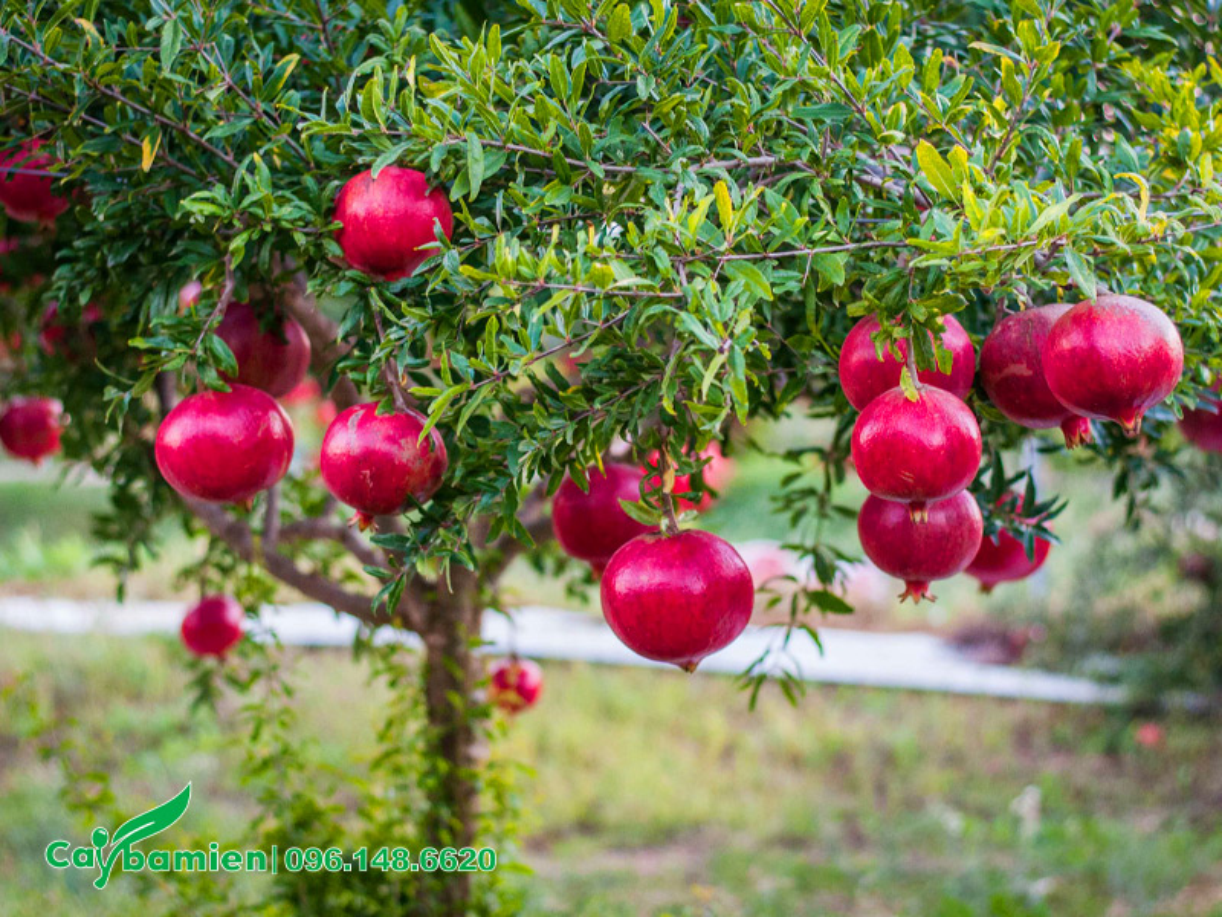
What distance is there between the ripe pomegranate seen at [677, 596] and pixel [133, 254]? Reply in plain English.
Straight-line distance, the ripe pomegranate seen at [677, 596] to pixel [133, 254]: 491 mm.
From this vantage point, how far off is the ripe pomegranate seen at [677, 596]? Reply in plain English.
From the lens, the ripe pomegranate seen at [677, 596] is about 1053 mm away.
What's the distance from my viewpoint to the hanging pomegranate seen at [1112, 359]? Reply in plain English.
The hanging pomegranate seen at [1112, 359] lies at roughly 982 mm from the camera.
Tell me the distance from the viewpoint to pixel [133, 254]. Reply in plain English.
Pixel [133, 254] sits 1240 mm from the camera.
